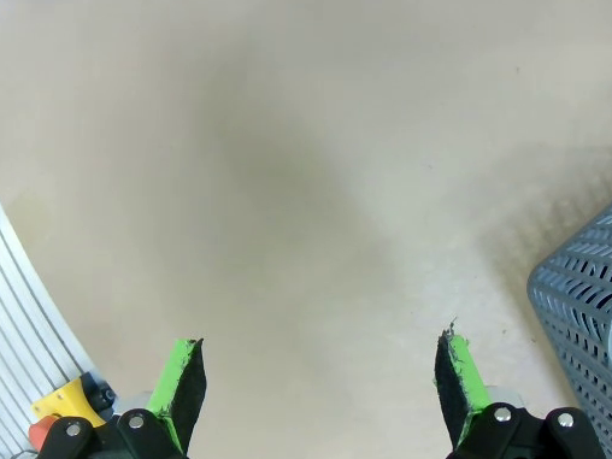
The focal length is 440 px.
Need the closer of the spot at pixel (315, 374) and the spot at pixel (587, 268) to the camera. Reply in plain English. The spot at pixel (587, 268) is nearer.
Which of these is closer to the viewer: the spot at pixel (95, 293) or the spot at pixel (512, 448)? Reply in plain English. That's the spot at pixel (512, 448).
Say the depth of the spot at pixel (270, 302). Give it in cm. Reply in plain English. The camera is 29.7 cm from the spot at pixel (270, 302).
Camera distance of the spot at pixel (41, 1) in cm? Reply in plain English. Looks like 29.6 cm.
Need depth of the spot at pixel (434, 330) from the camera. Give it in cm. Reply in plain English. 28.9 cm or so.
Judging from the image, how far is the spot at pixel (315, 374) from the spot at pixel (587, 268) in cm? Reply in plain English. Straight line: 19.4 cm.
